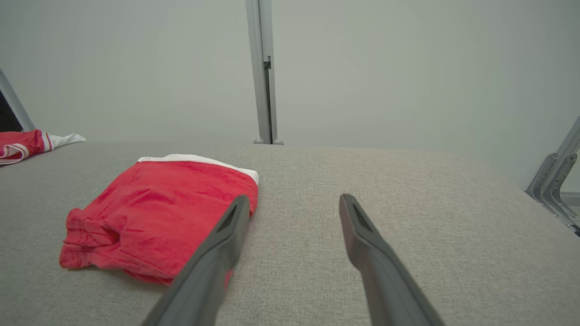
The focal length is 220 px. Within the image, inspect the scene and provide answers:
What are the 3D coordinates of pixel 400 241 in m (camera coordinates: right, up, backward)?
(0.117, -0.082, -0.233)

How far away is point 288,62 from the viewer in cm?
66.9

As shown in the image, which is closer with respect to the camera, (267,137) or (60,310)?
(60,310)

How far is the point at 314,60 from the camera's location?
658 millimetres

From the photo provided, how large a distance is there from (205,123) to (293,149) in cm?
48.7

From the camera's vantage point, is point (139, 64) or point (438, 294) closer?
point (438, 294)

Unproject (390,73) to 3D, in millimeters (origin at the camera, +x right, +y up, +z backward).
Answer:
(297, 264, -651)

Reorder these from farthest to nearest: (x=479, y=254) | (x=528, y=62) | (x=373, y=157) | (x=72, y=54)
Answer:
(x=72, y=54), (x=528, y=62), (x=373, y=157), (x=479, y=254)

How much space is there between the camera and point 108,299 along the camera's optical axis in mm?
186

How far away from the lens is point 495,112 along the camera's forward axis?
671mm

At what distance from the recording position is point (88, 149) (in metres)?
0.493

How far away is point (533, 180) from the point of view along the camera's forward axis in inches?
30.33

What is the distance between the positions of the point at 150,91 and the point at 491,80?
3.529 feet

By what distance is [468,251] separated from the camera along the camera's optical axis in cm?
22.3

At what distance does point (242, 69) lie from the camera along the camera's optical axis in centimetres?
69.5

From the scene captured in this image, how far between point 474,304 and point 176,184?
302 mm

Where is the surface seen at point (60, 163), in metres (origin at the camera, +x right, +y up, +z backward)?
(-0.457, 0.001, -0.433)

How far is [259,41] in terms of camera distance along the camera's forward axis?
65.5 centimetres

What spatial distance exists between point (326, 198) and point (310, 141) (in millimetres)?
512

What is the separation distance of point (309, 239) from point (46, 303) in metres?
0.243

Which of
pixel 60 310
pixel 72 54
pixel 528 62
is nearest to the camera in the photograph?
pixel 60 310

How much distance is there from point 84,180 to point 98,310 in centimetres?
27.2
